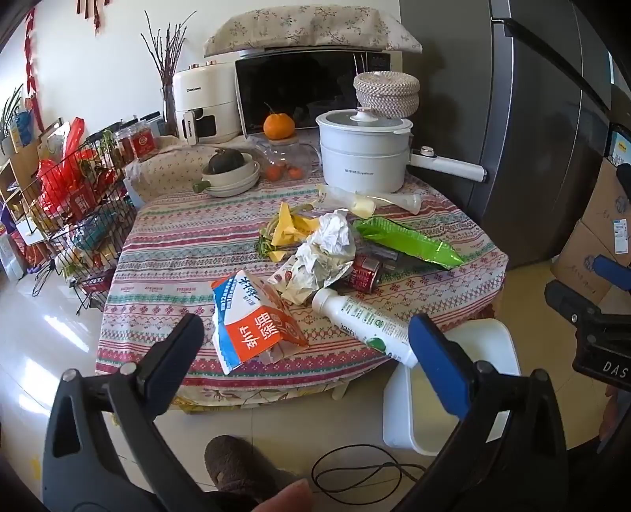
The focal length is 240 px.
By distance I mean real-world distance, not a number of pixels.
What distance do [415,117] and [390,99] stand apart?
0.42m

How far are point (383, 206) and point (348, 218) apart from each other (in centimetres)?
14.0

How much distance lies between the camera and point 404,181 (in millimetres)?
597

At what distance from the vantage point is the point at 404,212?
500 millimetres

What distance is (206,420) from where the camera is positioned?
0.45m

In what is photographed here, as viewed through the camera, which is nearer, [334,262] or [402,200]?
[334,262]

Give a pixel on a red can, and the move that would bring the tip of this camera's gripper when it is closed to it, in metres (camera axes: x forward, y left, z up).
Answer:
(365, 273), offset (0.201, -0.084, -0.001)

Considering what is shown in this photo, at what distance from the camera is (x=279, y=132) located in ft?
1.79

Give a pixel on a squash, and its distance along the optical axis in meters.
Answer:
[224, 161], 0.584 meters

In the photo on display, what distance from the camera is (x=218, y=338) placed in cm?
26.4

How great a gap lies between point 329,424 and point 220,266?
1.406 feet

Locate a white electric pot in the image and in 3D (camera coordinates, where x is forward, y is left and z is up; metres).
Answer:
[363, 157], at (0.474, -0.122, 0.191)

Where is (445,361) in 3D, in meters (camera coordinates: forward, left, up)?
(0.071, -0.051, -0.041)

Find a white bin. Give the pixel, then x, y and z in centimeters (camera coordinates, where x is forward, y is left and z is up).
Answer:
(427, 410), at (37.5, -25.6, -34.0)

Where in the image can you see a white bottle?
(366, 323)

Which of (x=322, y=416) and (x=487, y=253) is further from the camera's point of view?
(x=322, y=416)

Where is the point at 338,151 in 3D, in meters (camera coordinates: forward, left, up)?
(0.492, -0.072, 0.210)

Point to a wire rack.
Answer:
[79, 220]

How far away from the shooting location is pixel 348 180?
52.9 cm

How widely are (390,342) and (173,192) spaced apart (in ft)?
2.33

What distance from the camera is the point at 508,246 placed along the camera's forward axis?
1.927ft

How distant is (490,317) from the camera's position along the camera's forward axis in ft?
1.30
